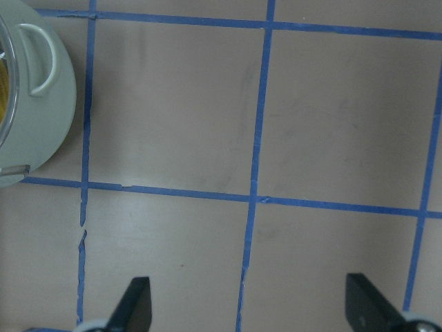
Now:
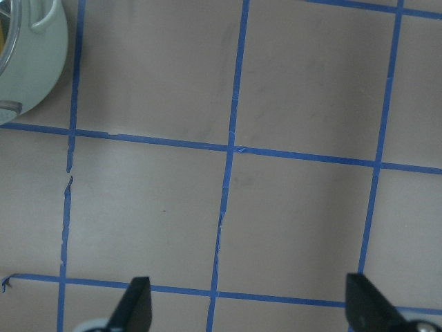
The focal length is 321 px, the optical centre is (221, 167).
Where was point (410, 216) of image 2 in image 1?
out of view
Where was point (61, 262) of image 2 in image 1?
[78, 317]
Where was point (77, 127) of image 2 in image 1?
[90, 180]
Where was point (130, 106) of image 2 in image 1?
[143, 155]
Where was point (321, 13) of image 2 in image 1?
[353, 45]
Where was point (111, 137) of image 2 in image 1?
[125, 189]
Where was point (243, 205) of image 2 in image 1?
[268, 260]
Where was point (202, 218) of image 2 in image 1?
[223, 274]
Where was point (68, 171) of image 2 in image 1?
[81, 225]
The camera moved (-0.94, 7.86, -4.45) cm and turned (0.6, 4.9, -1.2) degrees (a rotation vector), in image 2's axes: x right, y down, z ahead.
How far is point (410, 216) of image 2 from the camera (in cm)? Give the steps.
In image 1: out of view, so can't triangulate
Depth ≈ 51.8 cm
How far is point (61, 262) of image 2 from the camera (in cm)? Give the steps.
In image 1: (78, 317)
Lens distortion: small
Corrected for the turn = (78, 317) rotated by (-0.6, -4.9, 1.2) degrees = (39, 324)
Disparity in y = 324 - 262 = 62 px
Pixels from centre = 324 - 167 = 157 px
Depth = (focal length * move down - pixels from centre * move ahead) / disparity = (321 * 7.86 - 157 * (-4.45)) / 62 = (2523.06 - (-698.65)) / 62 = 3221.71 / 62 = 52.0 cm
